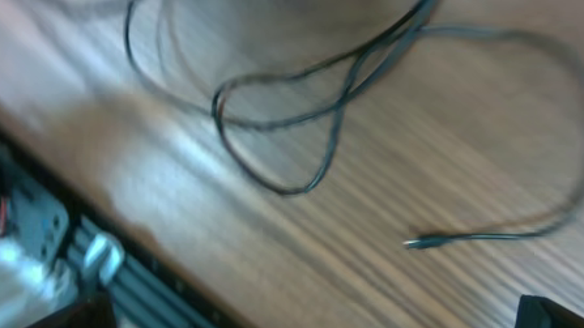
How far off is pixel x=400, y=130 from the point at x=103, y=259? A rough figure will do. 258 millimeters
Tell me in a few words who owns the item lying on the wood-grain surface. Can't tell from the photo.
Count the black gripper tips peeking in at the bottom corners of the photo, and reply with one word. Two
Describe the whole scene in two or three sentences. A thin dark cord lies in loose loops on a brown wood-grain surface, with one end pointing left. At the lower left is a dark, ridged structure with a blurry pale item by it. Black gripper tips show at the bottom corners, and much of the photo is out of focus.
